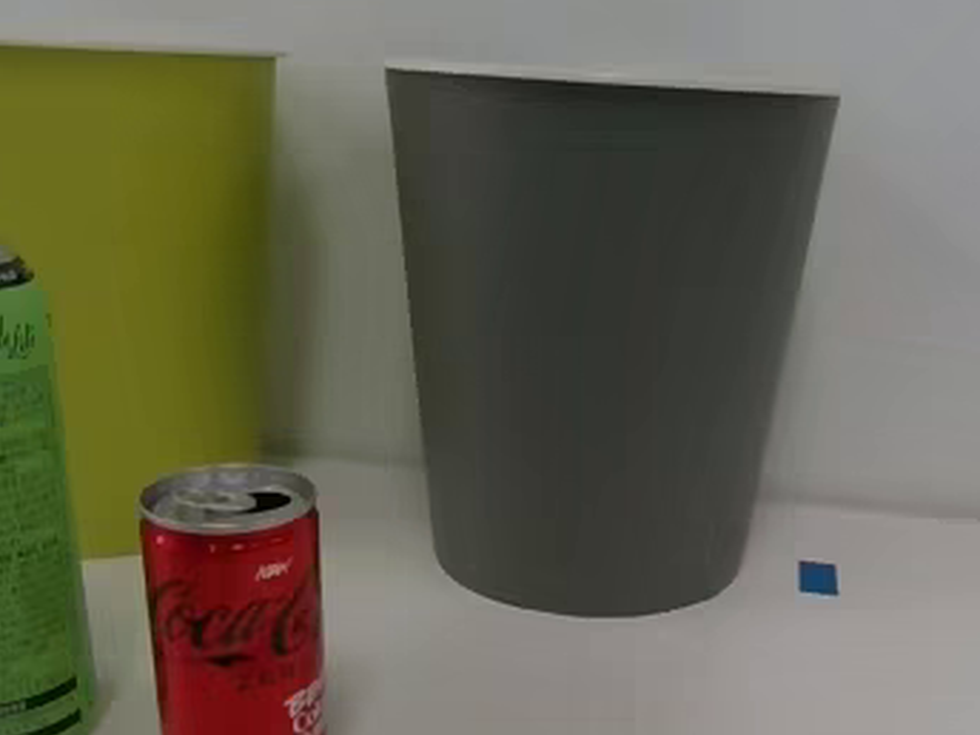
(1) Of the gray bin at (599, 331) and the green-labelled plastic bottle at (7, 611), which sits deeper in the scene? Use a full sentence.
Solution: Of the gray bin at (599, 331) and the green-labelled plastic bottle at (7, 611), the one with the larger depth is the gray bin.
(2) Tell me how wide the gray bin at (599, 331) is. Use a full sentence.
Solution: Measured across, the gray bin at (599, 331) comes to 16.6 centimeters.
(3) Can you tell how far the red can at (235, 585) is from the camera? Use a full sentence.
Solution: The red can at (235, 585) lies at roughly 32.5 centimeters from the camera.
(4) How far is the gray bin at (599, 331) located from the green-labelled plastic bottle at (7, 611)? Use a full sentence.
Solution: The distance from the gray bin at (599, 331) to the green-labelled plastic bottle at (7, 611) is 23.8 centimeters.
